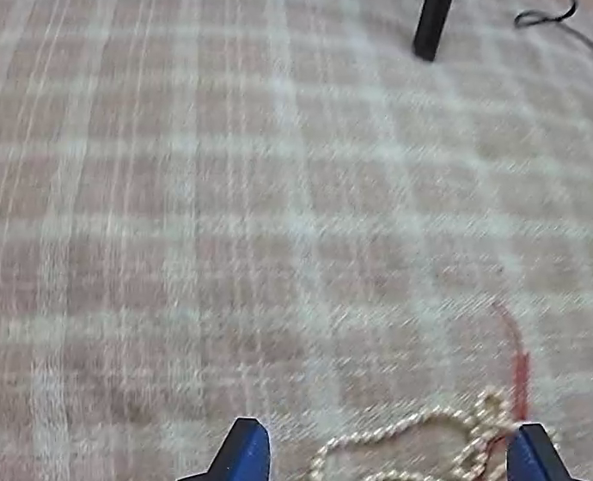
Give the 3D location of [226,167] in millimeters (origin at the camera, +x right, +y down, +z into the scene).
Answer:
(-30, -31, 220)

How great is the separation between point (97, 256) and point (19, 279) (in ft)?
0.105

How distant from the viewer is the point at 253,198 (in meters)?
0.215

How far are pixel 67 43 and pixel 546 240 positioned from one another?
0.260m

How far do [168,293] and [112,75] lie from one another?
11.8 centimetres

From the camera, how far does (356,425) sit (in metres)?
0.175

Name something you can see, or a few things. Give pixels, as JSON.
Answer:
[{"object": "pearl necklace", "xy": [408, 470]}, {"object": "red cord", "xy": [521, 389]}]

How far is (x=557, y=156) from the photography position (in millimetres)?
272

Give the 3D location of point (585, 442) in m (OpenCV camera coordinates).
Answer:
(0.119, 0.084, 0.185)

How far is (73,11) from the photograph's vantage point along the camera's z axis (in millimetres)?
254

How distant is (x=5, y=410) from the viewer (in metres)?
0.153

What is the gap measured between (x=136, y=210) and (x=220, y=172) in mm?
39

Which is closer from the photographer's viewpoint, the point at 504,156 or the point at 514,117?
the point at 504,156

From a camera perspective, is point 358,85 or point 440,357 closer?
point 440,357

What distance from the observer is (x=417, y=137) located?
0.254m

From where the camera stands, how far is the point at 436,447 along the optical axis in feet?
0.574

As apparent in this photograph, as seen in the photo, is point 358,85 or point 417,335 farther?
point 358,85

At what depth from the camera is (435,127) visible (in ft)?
0.855
